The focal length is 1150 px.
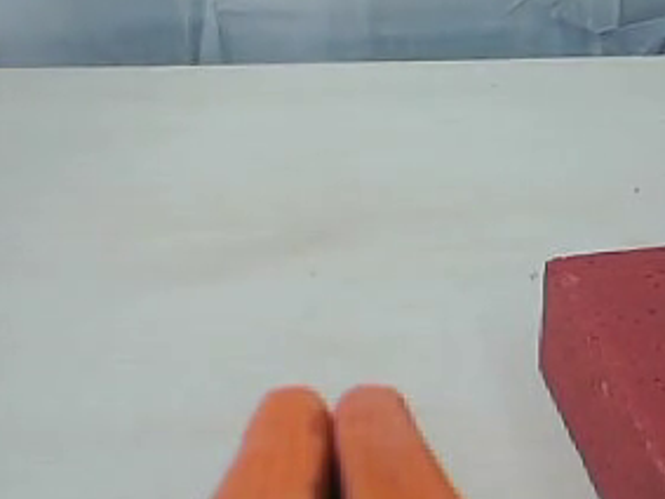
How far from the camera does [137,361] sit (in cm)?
44.7

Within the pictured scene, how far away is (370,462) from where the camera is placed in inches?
3.90

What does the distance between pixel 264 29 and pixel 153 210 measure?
0.726 feet

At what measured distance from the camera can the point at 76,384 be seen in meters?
0.436

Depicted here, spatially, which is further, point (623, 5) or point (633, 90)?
point (623, 5)

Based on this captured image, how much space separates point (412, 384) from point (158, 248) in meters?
0.146

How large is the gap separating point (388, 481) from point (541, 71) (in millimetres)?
595

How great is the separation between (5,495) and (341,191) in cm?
22.7

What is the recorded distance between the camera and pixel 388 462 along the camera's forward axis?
99mm

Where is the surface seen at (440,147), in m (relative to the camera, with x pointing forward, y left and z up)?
(0.591, -0.055, 0.053)

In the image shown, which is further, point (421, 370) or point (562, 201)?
point (562, 201)

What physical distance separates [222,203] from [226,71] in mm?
160

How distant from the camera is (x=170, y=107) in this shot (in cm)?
64.2

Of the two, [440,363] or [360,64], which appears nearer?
[440,363]

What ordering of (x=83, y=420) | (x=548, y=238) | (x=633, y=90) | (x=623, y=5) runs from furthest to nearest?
(x=623, y=5) > (x=633, y=90) > (x=548, y=238) > (x=83, y=420)

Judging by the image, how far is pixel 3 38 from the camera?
2.421 feet

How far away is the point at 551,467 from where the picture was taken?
393 millimetres

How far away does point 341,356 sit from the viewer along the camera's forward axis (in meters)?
0.447

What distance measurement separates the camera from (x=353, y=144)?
597 millimetres

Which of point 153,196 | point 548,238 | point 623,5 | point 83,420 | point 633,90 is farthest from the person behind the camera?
point 623,5

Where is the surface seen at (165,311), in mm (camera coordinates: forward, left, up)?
(476, 68, -25)

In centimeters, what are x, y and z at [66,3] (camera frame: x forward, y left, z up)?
(72.3, 16.8, 15.5)

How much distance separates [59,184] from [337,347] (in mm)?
193
